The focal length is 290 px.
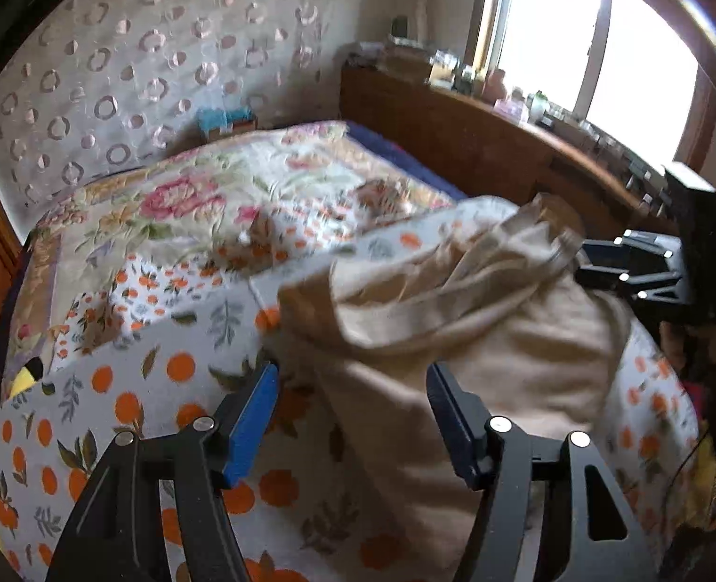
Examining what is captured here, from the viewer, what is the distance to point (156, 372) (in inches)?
5.67

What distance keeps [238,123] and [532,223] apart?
1.602m

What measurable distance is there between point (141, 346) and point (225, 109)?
1.732m

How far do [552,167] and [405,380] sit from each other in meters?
1.240

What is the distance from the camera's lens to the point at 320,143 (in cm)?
100.6

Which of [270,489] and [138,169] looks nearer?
[270,489]

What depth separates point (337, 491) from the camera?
119 mm

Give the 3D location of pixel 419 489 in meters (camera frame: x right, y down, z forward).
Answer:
(0.026, 0.084, 0.101)

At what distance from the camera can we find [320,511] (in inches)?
4.37

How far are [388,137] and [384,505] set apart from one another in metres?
1.765

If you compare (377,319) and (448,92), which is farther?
(448,92)

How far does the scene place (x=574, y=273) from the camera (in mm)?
186

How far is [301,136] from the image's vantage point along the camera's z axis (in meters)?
1.031

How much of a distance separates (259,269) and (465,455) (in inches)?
20.47

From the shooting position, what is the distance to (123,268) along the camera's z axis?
0.409m

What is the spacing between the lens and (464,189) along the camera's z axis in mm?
1342

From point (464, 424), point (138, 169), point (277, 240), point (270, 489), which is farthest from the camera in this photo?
point (138, 169)

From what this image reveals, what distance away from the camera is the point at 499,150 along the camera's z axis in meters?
1.090

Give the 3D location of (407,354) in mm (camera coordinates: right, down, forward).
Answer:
(26, 33, 148)

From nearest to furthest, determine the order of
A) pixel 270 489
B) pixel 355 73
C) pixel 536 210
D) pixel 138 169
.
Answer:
pixel 270 489
pixel 536 210
pixel 138 169
pixel 355 73

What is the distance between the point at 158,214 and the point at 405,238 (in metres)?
0.728

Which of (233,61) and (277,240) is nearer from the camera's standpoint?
(277,240)

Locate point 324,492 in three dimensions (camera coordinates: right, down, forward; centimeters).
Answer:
(-1.6, 9.9, 11.8)
